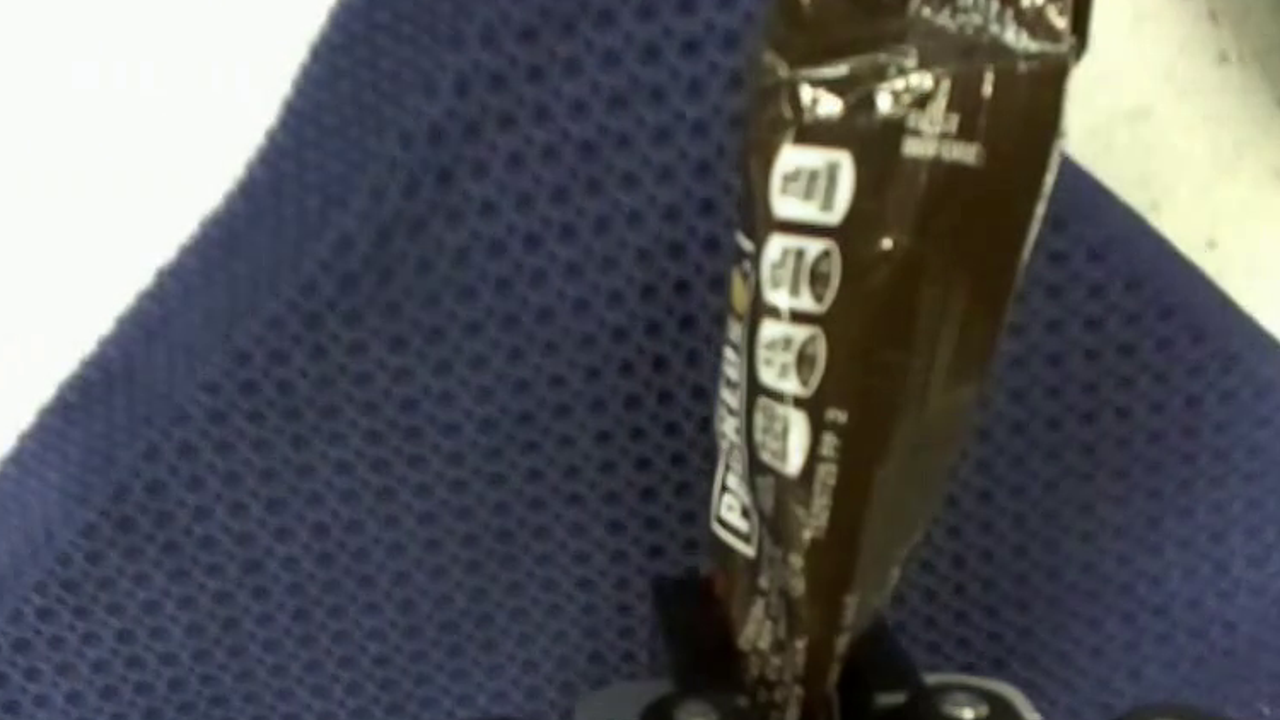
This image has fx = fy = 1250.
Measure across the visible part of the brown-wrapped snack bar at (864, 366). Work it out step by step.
Physical size ≈ 2.6 cm
Edge pixels: (726, 338), (980, 391)
Size in the image = sqrt((980 - 726)^2 + (391 - 338)^2) = 259 px
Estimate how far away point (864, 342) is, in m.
0.117
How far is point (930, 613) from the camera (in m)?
0.214
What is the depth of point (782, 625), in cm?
13.5
